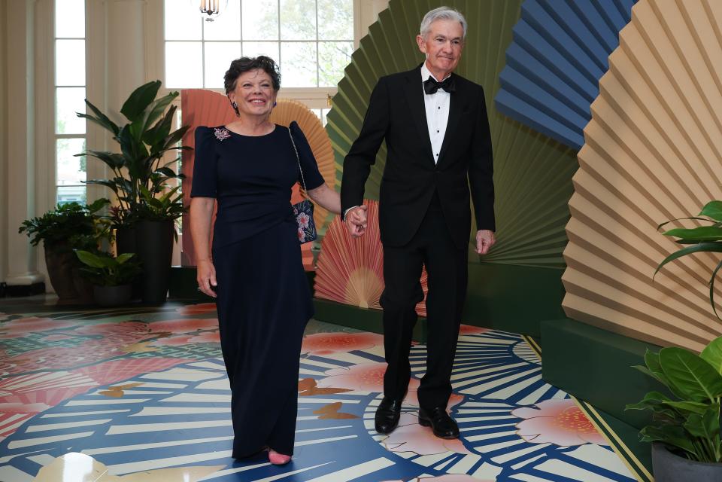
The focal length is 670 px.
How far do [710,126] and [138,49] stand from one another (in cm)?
630

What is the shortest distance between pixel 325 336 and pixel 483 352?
1.06 meters

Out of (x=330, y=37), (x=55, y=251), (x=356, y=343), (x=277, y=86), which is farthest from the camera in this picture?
(x=330, y=37)

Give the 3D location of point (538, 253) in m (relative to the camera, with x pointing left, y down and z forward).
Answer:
(-1.03, 0.07, 3.89)

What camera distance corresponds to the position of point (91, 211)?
6199 millimetres

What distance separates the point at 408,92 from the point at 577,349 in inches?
47.6

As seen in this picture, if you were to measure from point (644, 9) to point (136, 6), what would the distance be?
6080 millimetres

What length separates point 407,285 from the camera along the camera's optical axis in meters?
2.29

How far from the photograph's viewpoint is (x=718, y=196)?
7.07 ft

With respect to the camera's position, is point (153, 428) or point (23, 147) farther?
point (23, 147)

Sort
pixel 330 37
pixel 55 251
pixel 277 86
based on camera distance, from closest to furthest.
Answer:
pixel 277 86 < pixel 55 251 < pixel 330 37

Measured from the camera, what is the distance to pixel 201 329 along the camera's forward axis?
458 cm

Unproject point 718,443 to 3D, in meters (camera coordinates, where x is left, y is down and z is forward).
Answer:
(-0.83, 0.47, 1.54)

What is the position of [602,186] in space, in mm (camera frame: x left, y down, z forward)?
(-922, -208, 2537)

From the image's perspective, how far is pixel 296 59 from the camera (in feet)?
24.8

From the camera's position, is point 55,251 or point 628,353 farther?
point 55,251

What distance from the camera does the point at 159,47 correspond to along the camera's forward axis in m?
7.29

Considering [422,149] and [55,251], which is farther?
[55,251]

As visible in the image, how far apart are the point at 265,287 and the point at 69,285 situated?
4.83m

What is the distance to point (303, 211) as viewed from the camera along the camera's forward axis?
2184 millimetres

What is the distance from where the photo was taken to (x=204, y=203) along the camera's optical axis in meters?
2.04

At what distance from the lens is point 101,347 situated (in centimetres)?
397

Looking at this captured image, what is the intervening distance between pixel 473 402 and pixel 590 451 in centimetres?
64
